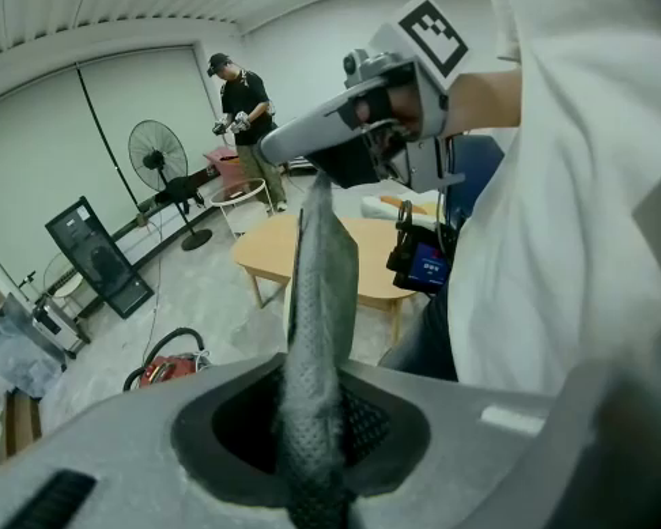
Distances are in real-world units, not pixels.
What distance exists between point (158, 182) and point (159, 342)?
168.3 cm

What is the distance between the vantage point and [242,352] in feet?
3.593

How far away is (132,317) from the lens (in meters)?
1.321

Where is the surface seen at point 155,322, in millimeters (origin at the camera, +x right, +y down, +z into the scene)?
(-1391, 506, 1274)

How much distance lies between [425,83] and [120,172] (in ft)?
10.277

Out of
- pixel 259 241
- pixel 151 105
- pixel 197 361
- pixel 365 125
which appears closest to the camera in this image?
pixel 365 125

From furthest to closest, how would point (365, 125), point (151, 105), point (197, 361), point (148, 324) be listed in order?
1. point (151, 105)
2. point (148, 324)
3. point (197, 361)
4. point (365, 125)

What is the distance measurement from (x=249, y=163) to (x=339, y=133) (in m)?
2.403

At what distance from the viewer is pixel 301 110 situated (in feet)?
9.707

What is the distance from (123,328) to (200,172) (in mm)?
2536

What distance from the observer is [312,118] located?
0.412 feet

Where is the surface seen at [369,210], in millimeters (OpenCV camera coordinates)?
(273, -372, 1398)

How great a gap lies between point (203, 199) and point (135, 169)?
1221 mm

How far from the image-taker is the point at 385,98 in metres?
0.133

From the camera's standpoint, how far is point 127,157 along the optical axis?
159.0 cm

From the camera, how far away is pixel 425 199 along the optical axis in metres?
1.552

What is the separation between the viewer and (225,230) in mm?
2271

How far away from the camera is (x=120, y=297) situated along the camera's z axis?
1246mm

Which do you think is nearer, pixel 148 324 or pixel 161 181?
pixel 148 324

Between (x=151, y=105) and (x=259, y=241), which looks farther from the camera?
(x=151, y=105)

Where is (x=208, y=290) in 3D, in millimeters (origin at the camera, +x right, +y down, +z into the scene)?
(-1003, 228, 1513)

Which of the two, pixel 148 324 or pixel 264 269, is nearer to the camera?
pixel 264 269

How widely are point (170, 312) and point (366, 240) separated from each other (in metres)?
1.607
